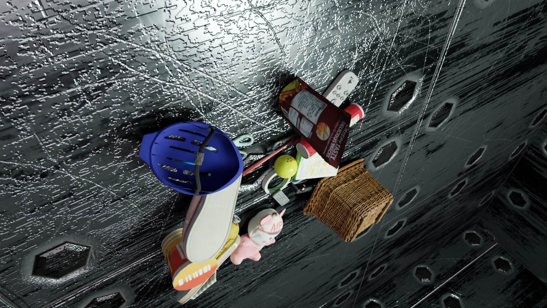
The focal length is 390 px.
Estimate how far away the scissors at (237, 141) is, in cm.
93.8
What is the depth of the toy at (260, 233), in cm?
123.3
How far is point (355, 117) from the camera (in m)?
1.05
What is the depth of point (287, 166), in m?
1.06
